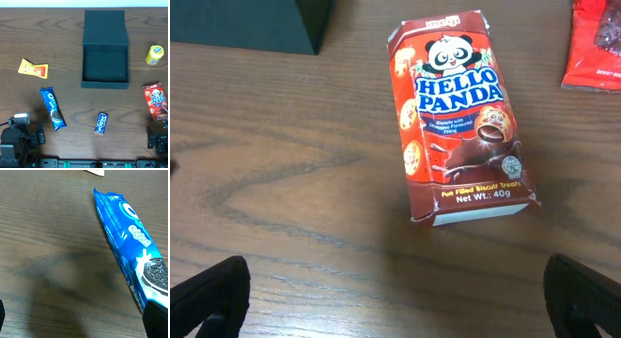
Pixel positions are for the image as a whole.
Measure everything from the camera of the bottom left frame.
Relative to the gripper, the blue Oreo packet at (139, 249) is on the right.
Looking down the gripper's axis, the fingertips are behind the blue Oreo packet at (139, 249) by 0.084 metres.
